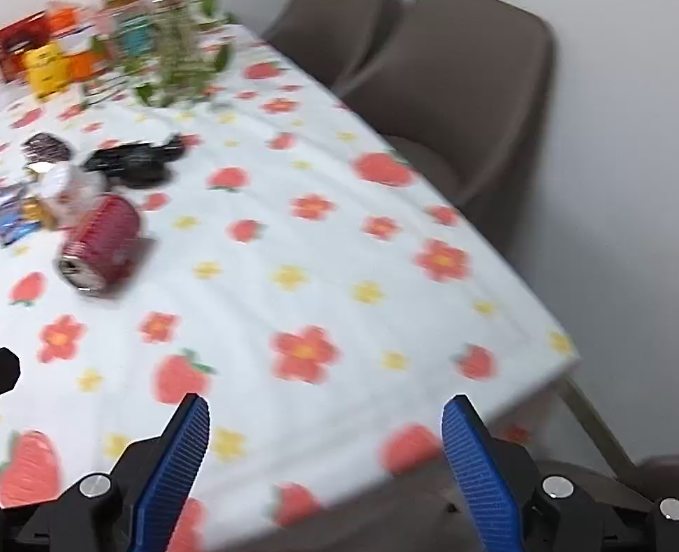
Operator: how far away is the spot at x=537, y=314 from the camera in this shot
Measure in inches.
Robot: The depth is 15.0 in.
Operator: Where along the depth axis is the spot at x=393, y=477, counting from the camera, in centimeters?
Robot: Looks like 28.9 cm.
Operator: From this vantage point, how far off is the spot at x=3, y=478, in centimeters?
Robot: Roughly 25.5 cm.
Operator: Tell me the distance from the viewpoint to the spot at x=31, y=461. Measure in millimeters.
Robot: The depth is 270 mm.
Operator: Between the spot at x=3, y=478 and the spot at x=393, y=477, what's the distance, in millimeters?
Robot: 332 mm or so.
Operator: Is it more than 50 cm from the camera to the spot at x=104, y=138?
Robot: yes
